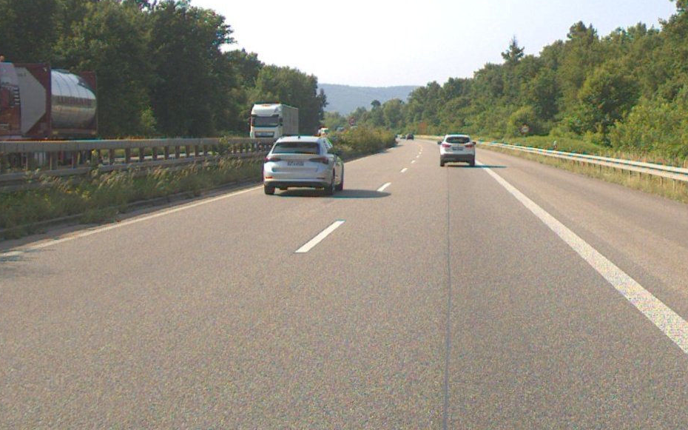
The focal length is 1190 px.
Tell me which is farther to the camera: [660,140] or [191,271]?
[660,140]

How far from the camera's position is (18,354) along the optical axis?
9051 mm

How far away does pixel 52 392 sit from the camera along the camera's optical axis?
756 cm

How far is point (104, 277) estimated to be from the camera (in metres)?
13.5

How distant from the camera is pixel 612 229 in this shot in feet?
66.0

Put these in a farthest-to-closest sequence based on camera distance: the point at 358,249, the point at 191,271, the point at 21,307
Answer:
1. the point at 358,249
2. the point at 191,271
3. the point at 21,307

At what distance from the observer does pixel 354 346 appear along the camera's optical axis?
355 inches

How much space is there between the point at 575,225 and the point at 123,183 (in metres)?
9.73

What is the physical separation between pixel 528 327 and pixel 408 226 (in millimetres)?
11168

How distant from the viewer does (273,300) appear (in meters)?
11.6

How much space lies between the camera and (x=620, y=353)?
28.7 ft

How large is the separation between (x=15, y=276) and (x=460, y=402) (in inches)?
310

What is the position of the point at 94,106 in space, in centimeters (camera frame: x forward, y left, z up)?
(5086, 1027, 430)

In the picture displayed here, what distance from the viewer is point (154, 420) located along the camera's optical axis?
22.5 feet

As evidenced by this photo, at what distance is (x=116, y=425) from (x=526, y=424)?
7.24 feet

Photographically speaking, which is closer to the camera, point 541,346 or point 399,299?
point 541,346

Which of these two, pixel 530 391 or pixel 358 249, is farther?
pixel 358 249

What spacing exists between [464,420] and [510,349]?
7.10 feet

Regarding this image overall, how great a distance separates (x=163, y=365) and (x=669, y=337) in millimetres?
3897

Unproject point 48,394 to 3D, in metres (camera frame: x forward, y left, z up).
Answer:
(7.56, 1.77, -1.02)

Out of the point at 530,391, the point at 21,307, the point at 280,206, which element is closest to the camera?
the point at 530,391

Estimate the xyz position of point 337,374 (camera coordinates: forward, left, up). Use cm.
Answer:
(806, 3, -100)

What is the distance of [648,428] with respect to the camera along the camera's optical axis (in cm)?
636
